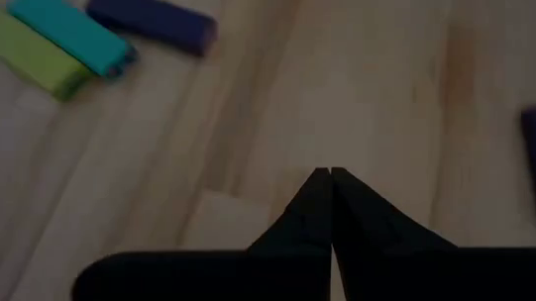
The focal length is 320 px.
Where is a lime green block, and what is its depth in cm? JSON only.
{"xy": [32, 54], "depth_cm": 18.0}
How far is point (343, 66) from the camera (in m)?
0.216
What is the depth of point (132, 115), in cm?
19.0
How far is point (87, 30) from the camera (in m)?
0.188
